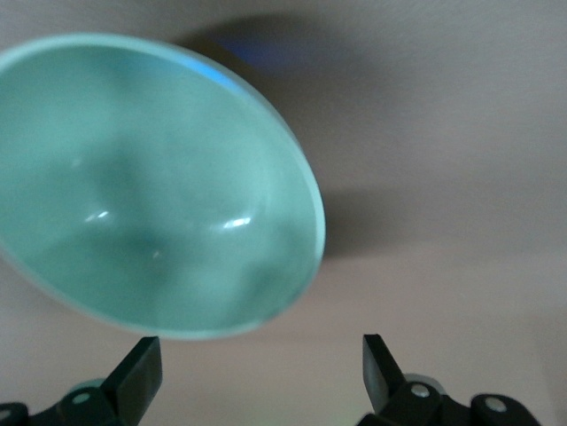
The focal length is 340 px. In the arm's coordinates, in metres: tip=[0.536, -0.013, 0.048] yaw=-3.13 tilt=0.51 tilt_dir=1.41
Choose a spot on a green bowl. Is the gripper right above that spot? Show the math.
Green bowl: at (151, 196)
Spot straight below the gripper: (276, 256)
Error right in the picture ~ -0.064 m
Error up in the picture ~ 0.047 m
Picture right, in the arm's axes = (cos(yaw), sin(yaw)) = (cos(-3.13), sin(-3.13)) = (-1.000, -0.012)
Picture up, in the arm's axes = (-sin(yaw), cos(yaw)) = (0.012, -1.000)
Move = error right * picture right + error up * picture up = -0.064 * (-1.000, -0.012) + 0.047 * (0.012, -1.000) = (0.065, -0.046) m
Goal = tip + move = (0.536, -0.013) + (0.065, -0.046) = (0.601, -0.059) m
Distance to move = sqrt(0.065**2 + (-0.046)**2) = 0.080 m
Lined up (within 0.02 m)? 0.080 >= 0.02, so no
